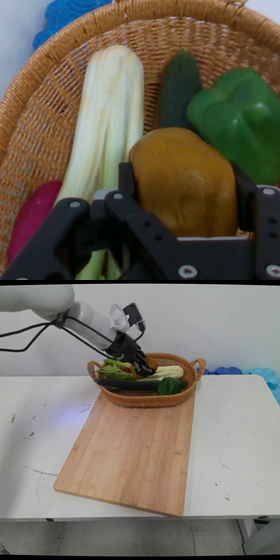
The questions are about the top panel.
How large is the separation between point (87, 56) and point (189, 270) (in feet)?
0.948

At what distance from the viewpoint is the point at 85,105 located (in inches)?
12.62

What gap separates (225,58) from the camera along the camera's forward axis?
0.347 m

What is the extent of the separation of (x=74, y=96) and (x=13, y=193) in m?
0.112

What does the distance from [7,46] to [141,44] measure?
238 mm

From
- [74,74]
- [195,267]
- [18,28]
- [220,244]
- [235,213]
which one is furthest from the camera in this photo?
[18,28]

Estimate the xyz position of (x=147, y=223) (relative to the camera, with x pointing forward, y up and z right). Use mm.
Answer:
(121, -27, 2)

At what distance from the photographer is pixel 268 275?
0.095m

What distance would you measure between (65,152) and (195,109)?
0.496 ft

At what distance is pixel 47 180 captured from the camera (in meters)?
0.352

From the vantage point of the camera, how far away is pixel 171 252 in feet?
0.339

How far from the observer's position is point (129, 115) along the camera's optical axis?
329 mm

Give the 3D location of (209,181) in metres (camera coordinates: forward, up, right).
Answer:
(0.168, -0.019, 0.031)

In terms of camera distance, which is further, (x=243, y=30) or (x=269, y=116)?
(x=243, y=30)

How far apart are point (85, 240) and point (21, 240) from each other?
0.562ft

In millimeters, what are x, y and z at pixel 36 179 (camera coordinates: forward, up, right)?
(347, -38, -99)

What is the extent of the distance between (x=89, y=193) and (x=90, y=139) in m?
0.046

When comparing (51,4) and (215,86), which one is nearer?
(215,86)

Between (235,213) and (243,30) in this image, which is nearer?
(235,213)

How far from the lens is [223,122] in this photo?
0.834 feet

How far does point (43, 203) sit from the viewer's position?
0.985ft

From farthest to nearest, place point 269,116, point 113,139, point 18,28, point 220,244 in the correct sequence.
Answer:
point 18,28, point 113,139, point 269,116, point 220,244

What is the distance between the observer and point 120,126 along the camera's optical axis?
319 millimetres
